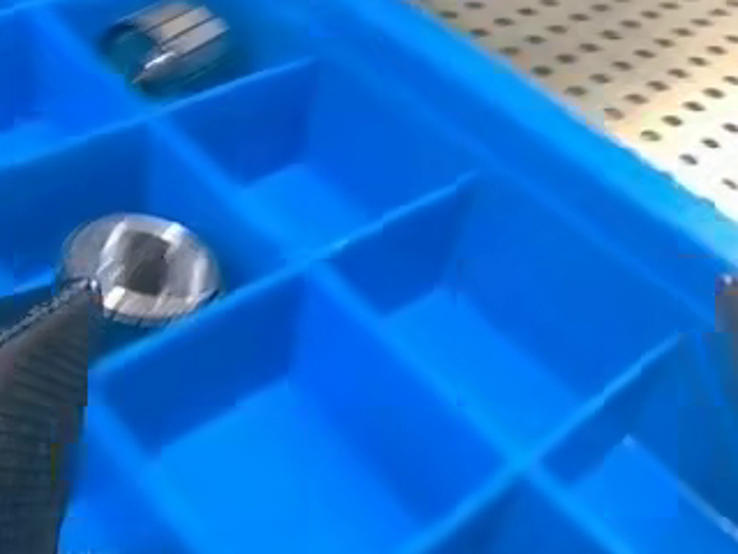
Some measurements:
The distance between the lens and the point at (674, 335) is 19cm.
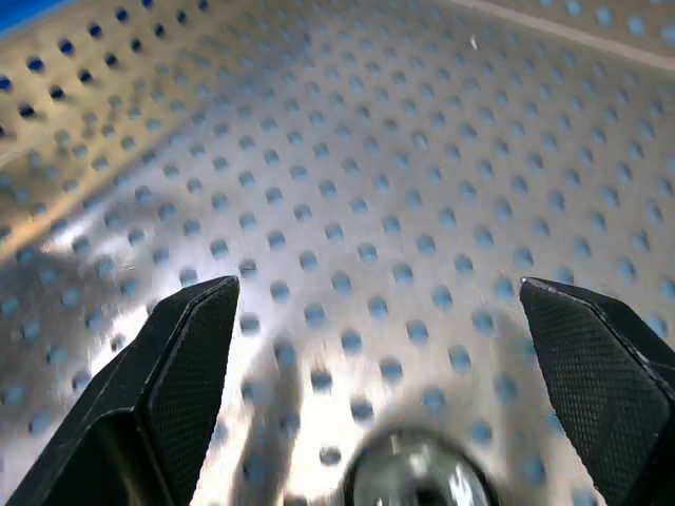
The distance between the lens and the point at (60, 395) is 12cm.
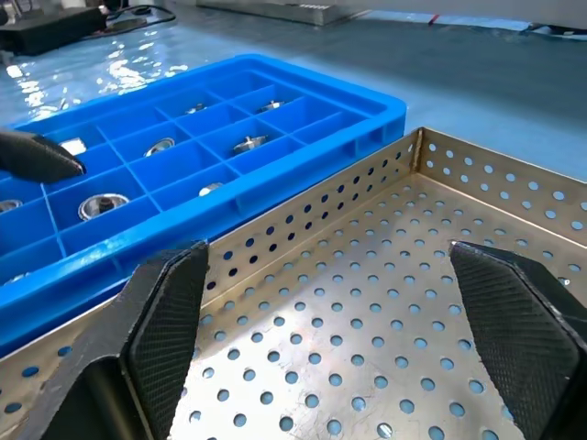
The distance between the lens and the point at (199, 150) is 29cm.
